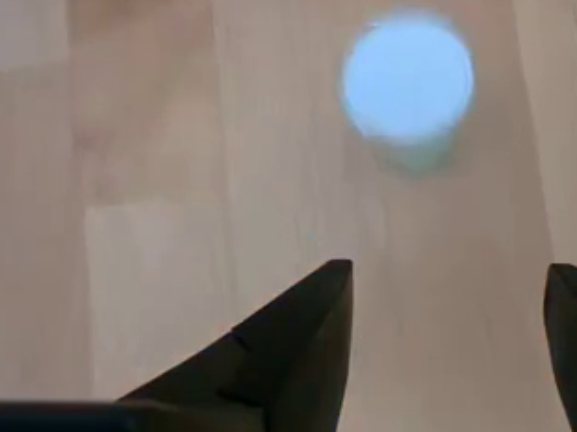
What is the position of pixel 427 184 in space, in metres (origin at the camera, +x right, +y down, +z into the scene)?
(0.043, -0.010, 0.179)

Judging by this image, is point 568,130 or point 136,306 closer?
point 568,130

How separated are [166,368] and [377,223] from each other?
7.8cm

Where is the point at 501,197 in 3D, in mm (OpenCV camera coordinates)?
(64, -5, 173)

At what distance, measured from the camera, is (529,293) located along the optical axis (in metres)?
0.169

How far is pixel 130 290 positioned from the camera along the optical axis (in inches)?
7.78

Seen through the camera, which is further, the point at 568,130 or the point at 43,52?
the point at 43,52

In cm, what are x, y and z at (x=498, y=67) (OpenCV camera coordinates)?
(6.5, -4.6, 17.6)

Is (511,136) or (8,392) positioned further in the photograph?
(8,392)

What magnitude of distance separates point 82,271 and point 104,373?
3.2cm

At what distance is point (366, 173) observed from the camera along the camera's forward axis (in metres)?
0.183

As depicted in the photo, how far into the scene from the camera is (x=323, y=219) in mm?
185

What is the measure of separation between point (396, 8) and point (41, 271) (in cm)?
13.9

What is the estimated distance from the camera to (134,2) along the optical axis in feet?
0.677

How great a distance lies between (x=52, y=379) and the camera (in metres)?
0.201

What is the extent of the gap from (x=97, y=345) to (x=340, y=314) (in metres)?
0.128

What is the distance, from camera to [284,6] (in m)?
0.194

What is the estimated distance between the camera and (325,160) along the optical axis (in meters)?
0.187

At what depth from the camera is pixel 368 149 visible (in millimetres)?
184

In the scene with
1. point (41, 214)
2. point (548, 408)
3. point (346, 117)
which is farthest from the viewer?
point (41, 214)

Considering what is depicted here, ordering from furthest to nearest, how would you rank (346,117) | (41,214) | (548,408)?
1. (41,214)
2. (346,117)
3. (548,408)

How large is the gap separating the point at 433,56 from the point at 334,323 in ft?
0.207

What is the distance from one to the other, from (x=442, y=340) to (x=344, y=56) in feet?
0.304
